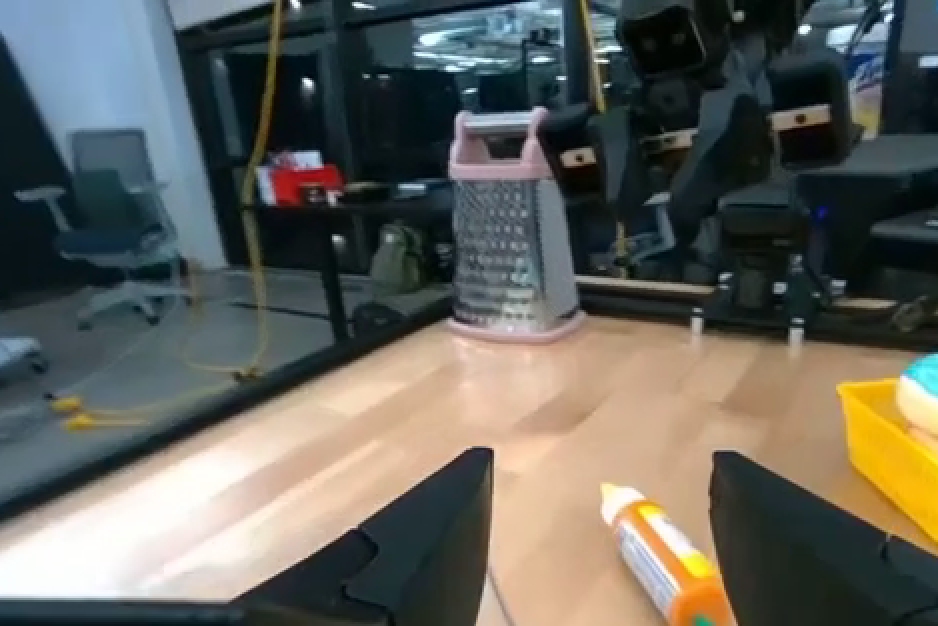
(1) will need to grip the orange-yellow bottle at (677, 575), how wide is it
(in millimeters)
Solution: about 31 millimetres
